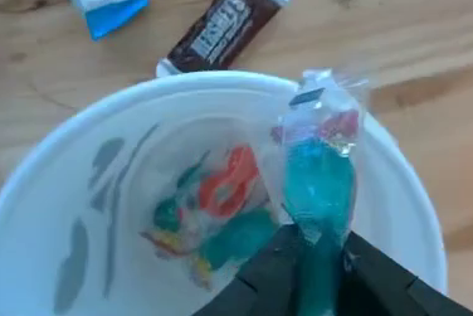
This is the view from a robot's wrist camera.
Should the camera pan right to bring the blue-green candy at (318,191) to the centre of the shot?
yes

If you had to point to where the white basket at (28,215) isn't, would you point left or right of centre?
right

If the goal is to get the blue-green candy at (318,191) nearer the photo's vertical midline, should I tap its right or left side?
right

